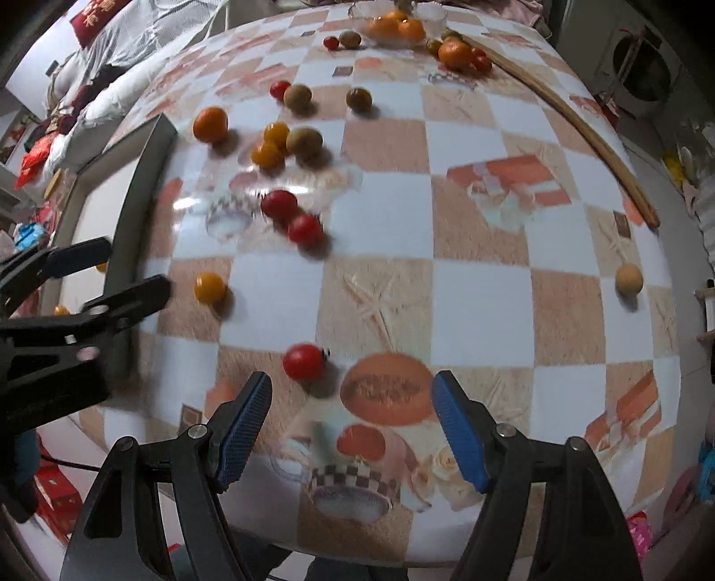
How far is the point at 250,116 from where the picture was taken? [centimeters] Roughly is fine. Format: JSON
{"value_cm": 21}

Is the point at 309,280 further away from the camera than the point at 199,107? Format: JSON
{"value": false}

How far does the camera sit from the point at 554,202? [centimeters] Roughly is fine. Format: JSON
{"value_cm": 15}

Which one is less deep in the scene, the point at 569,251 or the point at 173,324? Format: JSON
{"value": "point at 569,251"}

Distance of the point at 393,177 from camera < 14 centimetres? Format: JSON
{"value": false}

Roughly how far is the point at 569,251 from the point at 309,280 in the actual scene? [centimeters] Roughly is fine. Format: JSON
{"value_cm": 18}

